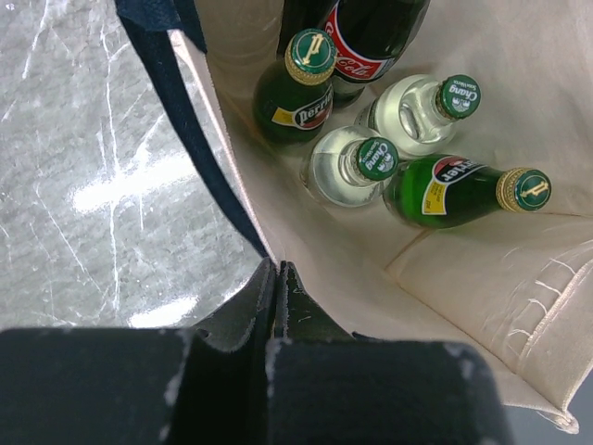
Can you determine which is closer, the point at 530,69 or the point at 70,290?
the point at 530,69

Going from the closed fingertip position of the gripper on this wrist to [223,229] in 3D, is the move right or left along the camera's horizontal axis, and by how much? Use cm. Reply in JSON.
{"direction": "left", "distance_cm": 7.0}

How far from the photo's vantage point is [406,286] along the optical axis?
1.095 ft

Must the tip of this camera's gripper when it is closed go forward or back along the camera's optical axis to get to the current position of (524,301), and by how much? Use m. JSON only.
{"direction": "forward", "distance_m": 0.048}

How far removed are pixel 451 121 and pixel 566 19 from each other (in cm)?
7.4

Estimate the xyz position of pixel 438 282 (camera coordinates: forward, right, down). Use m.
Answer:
(0.282, 0.112, 0.045)

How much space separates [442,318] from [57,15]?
1.446ft

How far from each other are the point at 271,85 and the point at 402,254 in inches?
8.92

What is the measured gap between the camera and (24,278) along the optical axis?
1.206 feet

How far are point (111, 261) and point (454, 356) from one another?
401 mm

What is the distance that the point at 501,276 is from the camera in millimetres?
225

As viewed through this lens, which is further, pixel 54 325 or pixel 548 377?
pixel 54 325

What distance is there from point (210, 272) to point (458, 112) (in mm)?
278

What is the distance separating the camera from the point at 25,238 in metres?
0.365

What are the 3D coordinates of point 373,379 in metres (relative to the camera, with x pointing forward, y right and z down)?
(0.031, 0.007, 0.013)

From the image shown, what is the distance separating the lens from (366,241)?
39.2 cm

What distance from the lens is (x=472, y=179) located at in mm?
258

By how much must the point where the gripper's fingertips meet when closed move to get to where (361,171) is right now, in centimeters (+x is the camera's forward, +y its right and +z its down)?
(7.5, 4.7, -5.0)

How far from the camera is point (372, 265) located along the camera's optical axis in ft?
1.233

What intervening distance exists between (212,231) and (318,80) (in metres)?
0.222

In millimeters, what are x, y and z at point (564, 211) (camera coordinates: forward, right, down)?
(241, 181, -9)

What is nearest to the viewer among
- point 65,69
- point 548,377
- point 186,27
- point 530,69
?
point 186,27

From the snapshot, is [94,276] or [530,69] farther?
[94,276]

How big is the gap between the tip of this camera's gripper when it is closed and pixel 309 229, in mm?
147

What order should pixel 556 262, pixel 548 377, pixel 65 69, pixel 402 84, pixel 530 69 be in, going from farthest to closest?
pixel 65 69, pixel 402 84, pixel 530 69, pixel 556 262, pixel 548 377

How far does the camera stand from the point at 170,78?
5.22 inches

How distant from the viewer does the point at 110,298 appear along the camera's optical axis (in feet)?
1.242
